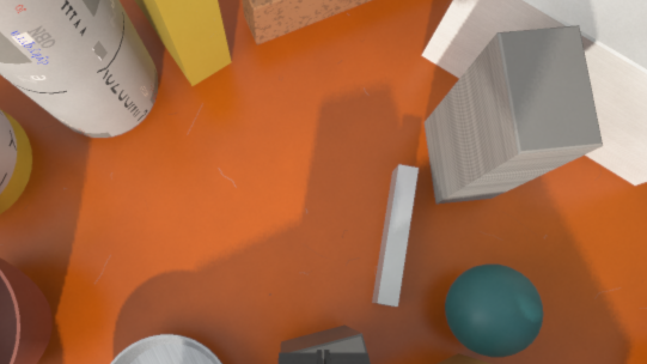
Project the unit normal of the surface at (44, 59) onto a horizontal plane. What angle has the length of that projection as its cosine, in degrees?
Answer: 0
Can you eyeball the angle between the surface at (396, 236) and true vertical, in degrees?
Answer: 90
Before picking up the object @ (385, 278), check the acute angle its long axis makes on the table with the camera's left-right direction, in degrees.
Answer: 80
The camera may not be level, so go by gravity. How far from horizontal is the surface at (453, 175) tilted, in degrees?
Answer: 90
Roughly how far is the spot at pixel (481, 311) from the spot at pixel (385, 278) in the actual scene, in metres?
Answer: 0.04
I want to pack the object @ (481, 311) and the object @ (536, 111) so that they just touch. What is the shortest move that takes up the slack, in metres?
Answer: 0.03
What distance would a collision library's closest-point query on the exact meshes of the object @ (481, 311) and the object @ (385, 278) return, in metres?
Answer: 0.02
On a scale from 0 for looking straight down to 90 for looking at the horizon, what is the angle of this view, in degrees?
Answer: 13
